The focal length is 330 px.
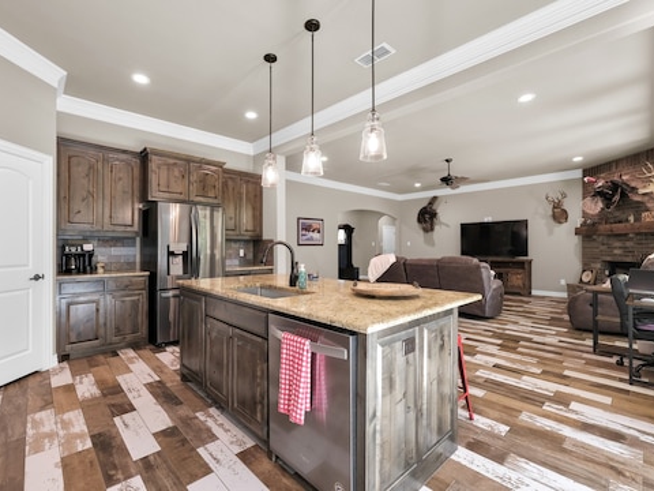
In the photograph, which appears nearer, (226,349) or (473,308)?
(226,349)

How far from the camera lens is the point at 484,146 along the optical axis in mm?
5724

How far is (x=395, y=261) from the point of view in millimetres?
5879

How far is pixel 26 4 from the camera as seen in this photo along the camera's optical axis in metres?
2.19

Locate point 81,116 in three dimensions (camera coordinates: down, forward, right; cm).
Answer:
(-155, 369, -297)

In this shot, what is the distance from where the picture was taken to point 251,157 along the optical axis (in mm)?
5363

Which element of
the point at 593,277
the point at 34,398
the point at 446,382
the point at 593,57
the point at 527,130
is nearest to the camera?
the point at 446,382

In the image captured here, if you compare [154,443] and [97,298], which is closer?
[154,443]

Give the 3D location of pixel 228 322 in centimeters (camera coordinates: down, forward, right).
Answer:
(52, 215, -67)

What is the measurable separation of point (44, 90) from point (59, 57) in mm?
377

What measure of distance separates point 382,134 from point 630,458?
2.37 metres

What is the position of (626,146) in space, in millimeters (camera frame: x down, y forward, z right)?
(-1673, 5932, 5021)

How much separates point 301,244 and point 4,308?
5.78 m

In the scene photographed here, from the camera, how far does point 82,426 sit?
2.06 m

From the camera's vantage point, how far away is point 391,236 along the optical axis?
11.5 metres

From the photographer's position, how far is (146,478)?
5.34 ft

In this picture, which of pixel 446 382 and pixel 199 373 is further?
pixel 199 373

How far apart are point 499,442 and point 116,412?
259 centimetres

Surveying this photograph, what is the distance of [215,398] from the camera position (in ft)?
7.51

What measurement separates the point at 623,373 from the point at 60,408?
4.84m

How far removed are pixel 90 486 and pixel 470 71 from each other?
12.5 feet

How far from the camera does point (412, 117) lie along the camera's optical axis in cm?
439

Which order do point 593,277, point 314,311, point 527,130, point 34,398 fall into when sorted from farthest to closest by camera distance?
point 593,277
point 527,130
point 34,398
point 314,311
